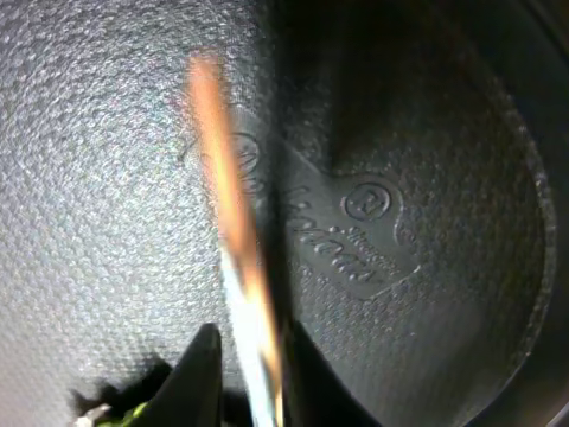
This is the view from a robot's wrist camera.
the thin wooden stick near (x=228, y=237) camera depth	0.123 metres
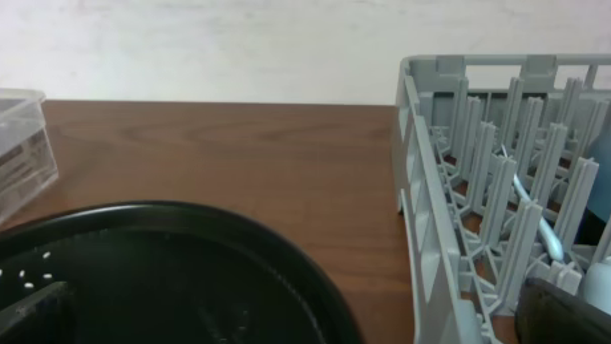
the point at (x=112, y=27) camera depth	0.611 metres
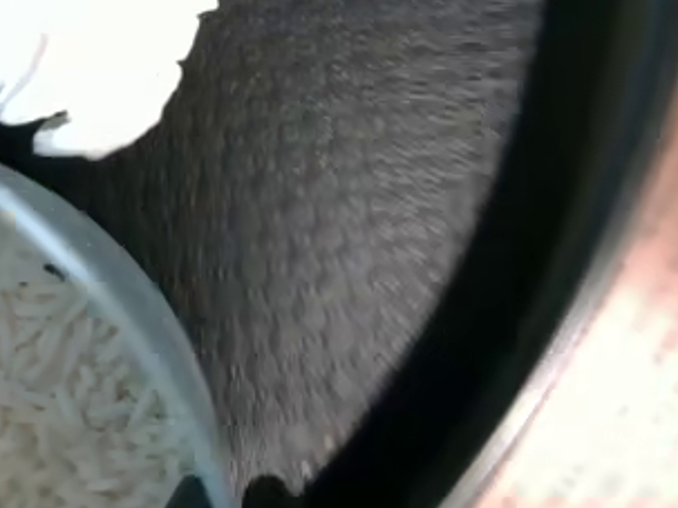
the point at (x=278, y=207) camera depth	0.128 metres
